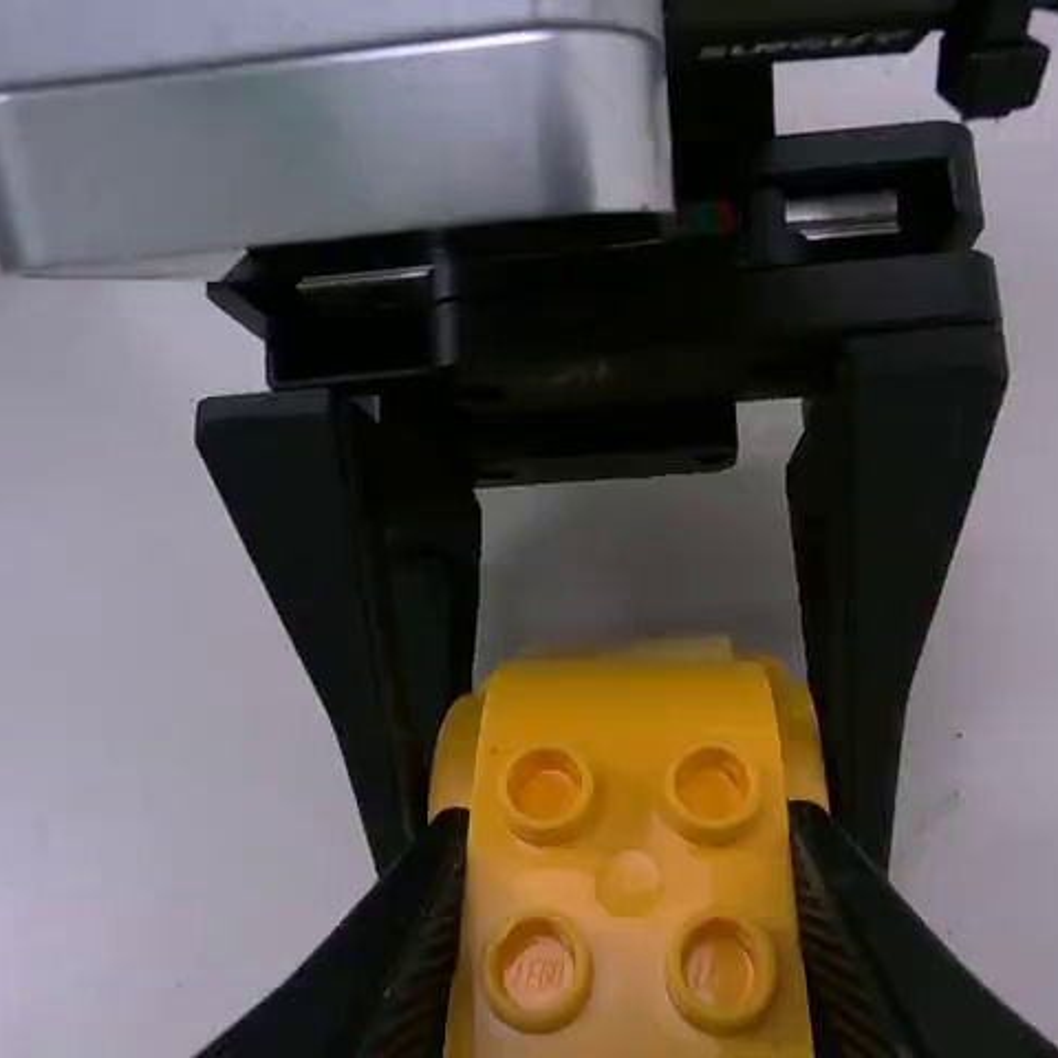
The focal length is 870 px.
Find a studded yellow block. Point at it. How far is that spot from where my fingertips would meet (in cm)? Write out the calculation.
Where the fingertips would meet: pixel (639, 856), depth ≈ 9.5 cm
Studded yellow block: pixel (622, 781), depth ≈ 8.8 cm
Forward = object depth − fingertip depth = 8.8 − 9.5 = -0.7 cm
Right of the fingertips ≈ -0.2 cm
Down from the fingertips ≈ -1.0 cm
Total distance = √(forward² + right² + down²) = √((-0.7)² + (-0.2)² + (-1.0)²) = 1.2 cm
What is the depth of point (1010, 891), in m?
0.130
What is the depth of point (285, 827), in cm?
14.8
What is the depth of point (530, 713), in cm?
9.4
